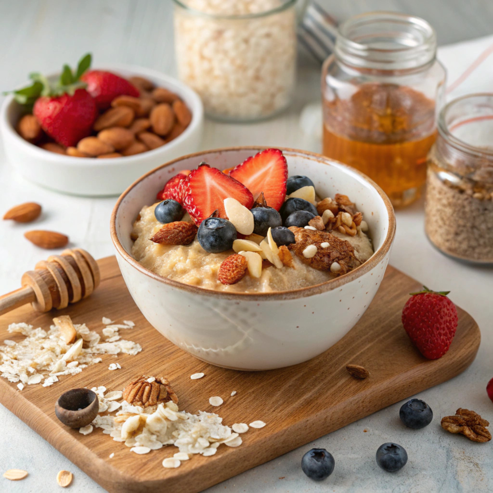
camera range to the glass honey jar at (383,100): 63 centimetres
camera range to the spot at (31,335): 51 centimetres
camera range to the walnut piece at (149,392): 46 centimetres
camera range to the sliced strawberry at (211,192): 48 centimetres
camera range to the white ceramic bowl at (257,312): 43 centimetres
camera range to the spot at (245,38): 70 centimetres
